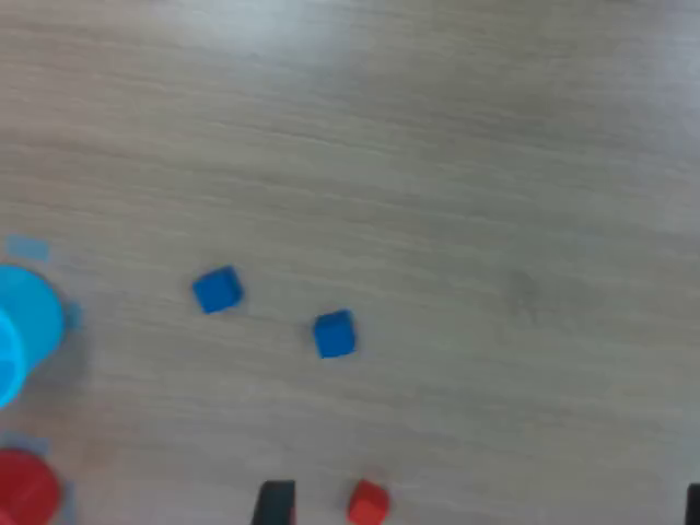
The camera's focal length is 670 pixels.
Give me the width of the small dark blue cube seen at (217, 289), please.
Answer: 3.3 cm.
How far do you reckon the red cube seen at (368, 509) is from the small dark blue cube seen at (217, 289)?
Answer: 21.3 cm.
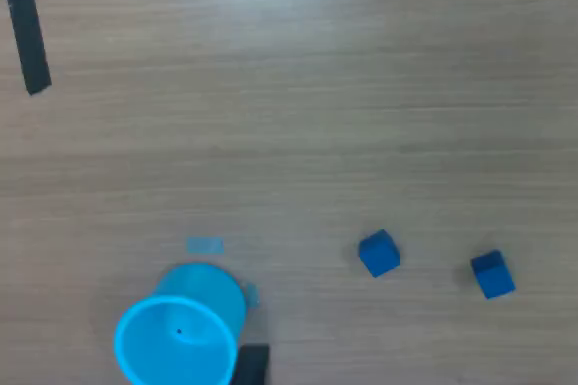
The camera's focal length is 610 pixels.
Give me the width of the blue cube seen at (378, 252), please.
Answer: 2.9 cm.
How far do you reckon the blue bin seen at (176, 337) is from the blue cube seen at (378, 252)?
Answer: 20.8 cm.
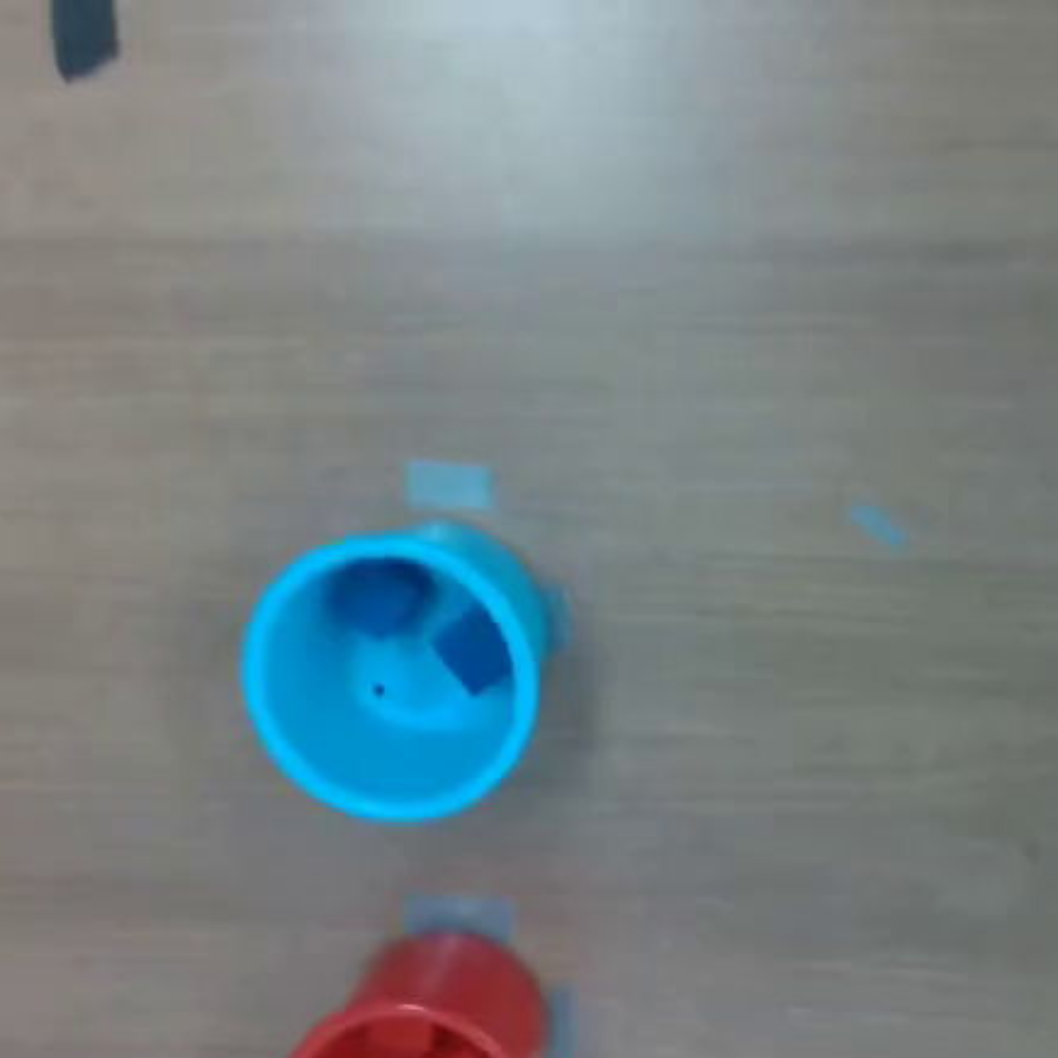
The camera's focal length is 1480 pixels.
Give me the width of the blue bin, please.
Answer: 10.1 cm.
